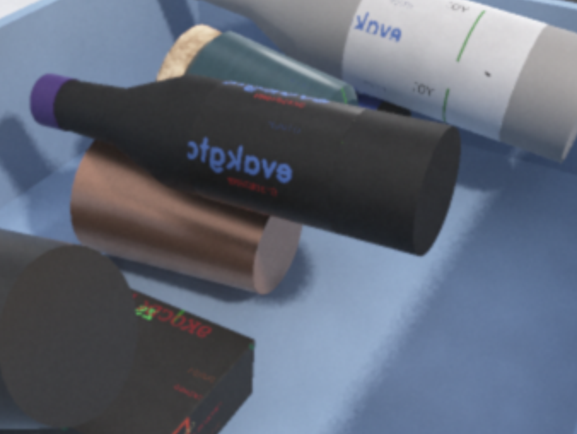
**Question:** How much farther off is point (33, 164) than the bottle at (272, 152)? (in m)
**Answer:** 0.188

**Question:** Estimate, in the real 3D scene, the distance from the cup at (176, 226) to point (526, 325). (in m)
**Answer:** 0.207

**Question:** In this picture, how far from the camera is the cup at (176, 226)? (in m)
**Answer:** 0.440

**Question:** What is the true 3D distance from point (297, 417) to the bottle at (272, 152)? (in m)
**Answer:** 0.135

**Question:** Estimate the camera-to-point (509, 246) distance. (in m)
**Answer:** 0.531

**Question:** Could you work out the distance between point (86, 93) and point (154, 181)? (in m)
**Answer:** 0.059

